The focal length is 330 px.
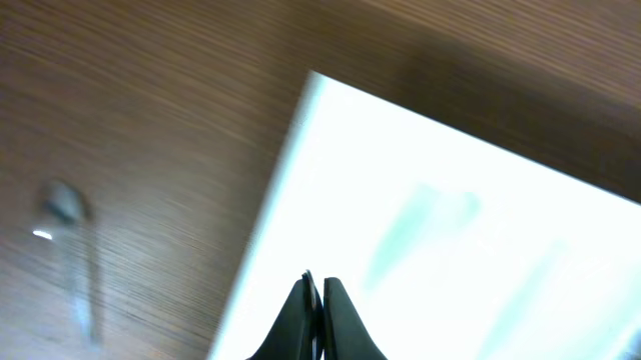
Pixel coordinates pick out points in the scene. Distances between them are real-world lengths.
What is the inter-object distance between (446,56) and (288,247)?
15.0cm

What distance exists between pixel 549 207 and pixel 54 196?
1.081 feet

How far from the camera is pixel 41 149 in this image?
22.9cm

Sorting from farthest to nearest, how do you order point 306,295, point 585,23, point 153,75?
point 153,75
point 585,23
point 306,295

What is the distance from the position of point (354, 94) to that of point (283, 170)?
0.063 meters

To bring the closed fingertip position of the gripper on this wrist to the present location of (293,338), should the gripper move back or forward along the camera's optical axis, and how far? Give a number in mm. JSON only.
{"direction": "back", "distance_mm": 34}

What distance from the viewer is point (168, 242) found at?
22.9 centimetres

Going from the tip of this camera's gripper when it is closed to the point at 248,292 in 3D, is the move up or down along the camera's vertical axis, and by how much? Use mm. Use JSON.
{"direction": "down", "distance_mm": 45}

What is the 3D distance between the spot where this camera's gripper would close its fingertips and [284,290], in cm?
13.6

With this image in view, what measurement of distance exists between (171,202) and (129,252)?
2.14 inches

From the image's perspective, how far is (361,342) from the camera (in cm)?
5.9

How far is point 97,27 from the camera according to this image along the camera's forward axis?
0.675 ft

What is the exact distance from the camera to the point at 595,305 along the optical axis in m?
0.191

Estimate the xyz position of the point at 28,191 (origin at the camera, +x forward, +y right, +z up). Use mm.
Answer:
(237, -216, -8)

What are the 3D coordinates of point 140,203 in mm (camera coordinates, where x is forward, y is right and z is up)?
(226, -126, -16)

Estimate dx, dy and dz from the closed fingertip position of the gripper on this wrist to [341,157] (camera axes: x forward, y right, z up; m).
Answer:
(0.102, 0.013, 0.048)

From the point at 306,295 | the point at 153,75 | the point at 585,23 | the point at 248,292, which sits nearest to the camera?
the point at 306,295

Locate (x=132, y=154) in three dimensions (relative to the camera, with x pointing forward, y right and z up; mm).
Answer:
(219, -128, 18)

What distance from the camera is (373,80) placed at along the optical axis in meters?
0.188

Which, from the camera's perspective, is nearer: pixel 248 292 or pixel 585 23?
pixel 585 23

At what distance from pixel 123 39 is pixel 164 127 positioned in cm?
6.0

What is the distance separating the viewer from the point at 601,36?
0.168 m

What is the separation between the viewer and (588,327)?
0.194 meters

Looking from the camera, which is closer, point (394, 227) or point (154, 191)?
point (394, 227)

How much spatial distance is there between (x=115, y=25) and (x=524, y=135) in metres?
0.256

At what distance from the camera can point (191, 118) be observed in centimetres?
20.8

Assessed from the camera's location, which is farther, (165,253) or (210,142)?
(165,253)
